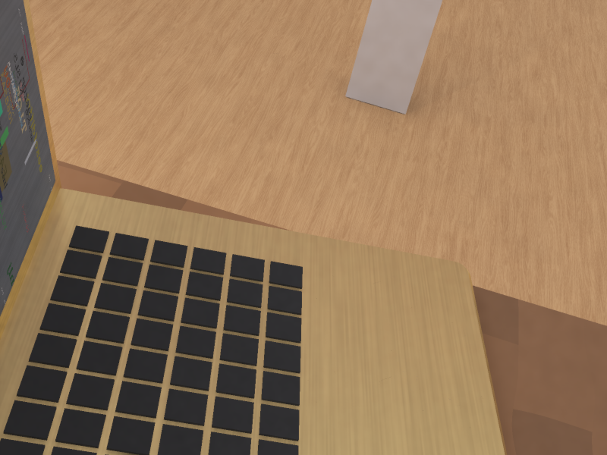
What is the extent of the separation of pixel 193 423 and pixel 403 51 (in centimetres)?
176.7

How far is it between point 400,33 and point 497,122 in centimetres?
34.5

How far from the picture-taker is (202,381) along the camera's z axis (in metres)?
0.395

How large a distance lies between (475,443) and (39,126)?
241 mm

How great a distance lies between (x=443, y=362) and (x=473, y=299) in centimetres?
5.6

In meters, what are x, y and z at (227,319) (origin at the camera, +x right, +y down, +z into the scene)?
(-0.034, 0.041, 0.428)

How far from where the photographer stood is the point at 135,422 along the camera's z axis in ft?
1.213

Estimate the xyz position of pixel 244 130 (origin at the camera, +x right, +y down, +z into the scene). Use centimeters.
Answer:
(-11.9, -19.6, 194.0)

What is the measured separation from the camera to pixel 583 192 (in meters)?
2.044

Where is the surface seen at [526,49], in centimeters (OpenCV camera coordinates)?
(60.9, -48.5, 261.1)

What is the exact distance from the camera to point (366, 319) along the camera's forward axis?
0.451 meters

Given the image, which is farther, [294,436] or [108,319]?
[108,319]

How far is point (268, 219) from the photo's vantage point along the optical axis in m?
1.712

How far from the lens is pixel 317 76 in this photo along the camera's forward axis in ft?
7.230

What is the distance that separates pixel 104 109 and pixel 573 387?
1549mm

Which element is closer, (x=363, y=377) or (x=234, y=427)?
(x=234, y=427)

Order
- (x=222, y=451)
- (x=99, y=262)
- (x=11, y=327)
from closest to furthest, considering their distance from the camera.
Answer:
1. (x=222, y=451)
2. (x=11, y=327)
3. (x=99, y=262)

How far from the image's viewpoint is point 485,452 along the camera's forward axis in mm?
399

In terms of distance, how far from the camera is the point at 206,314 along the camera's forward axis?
1.403 feet

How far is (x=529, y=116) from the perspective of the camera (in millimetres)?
2283

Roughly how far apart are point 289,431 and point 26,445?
10.1 cm

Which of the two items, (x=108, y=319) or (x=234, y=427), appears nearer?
(x=234, y=427)

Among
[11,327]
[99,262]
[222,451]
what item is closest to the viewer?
[222,451]
